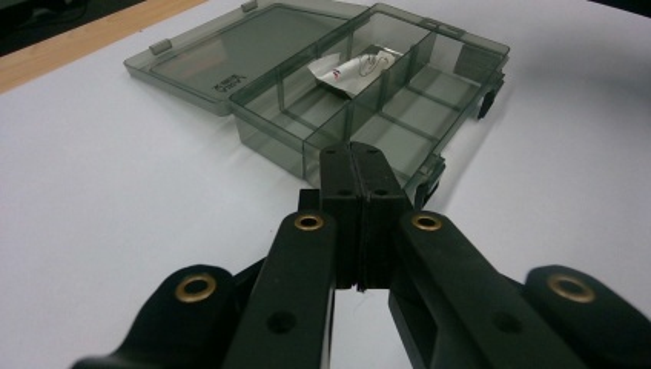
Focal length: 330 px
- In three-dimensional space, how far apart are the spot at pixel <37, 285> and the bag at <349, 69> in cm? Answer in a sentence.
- A string stretched from the spot at pixel <37, 285> to the bag at <349, 69> would measure 24.0 centimetres.
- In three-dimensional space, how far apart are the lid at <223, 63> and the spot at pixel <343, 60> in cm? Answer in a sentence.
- A string stretched from the lid at <223, 63> to the spot at pixel <343, 60> would measure 11.3 centimetres.
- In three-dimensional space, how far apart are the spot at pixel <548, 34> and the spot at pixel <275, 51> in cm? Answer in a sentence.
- A string stretched from the spot at pixel <548, 34> to the spot at pixel <275, 51> would measure 32.4 centimetres.
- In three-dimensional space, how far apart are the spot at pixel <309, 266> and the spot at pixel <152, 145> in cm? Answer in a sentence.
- A string stretched from the spot at pixel <309, 266> to the spot at pixel <152, 145> would measure 22.6 centimetres.
